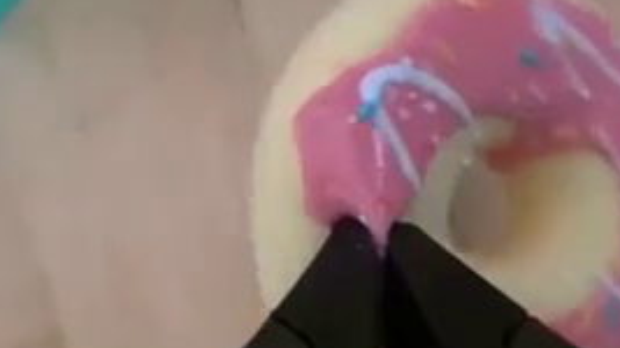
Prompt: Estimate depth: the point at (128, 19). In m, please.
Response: The depth is 0.304 metres.

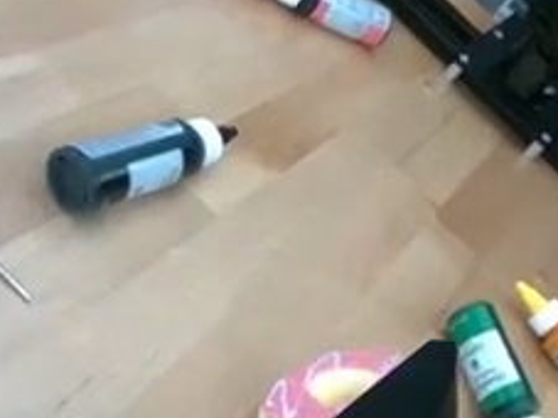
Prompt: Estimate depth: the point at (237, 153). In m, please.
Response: The depth is 0.527 metres.

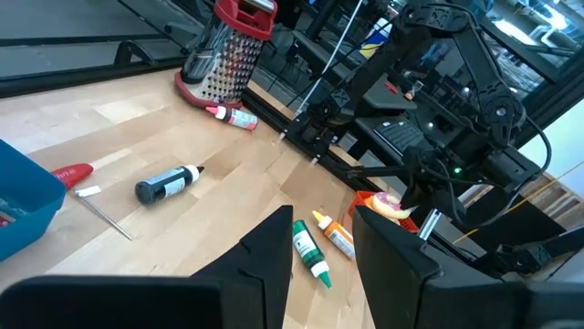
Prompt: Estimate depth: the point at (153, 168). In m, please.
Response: The depth is 0.464 metres.

